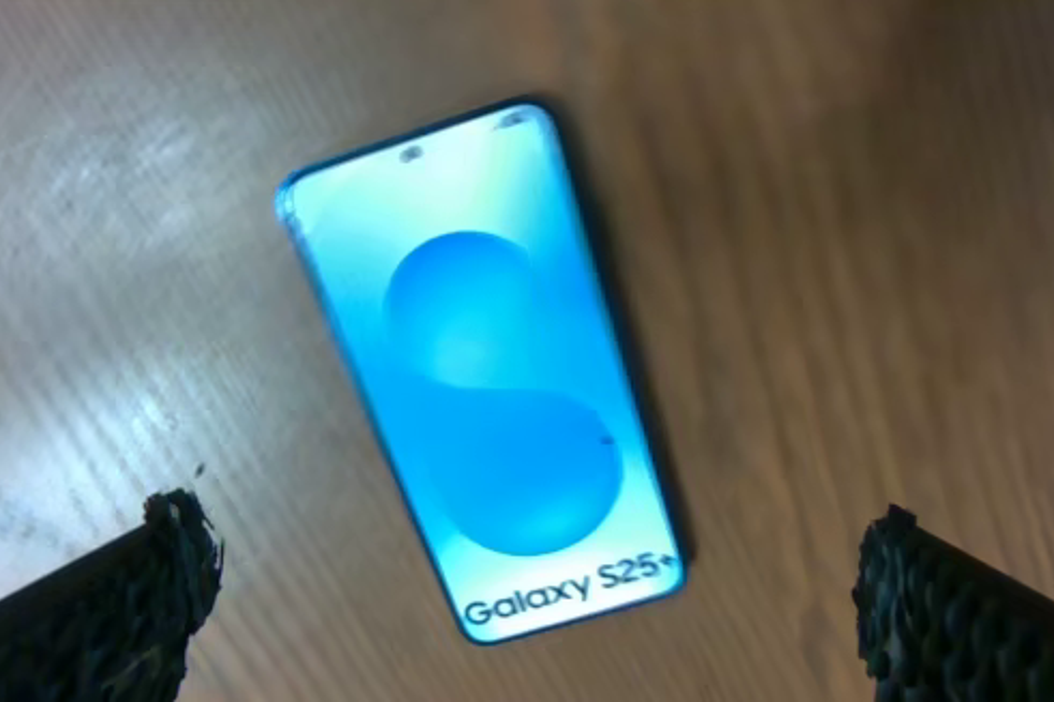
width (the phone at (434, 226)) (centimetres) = 7.3
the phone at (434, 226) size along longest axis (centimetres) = 15.5
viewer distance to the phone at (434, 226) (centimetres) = 18.6
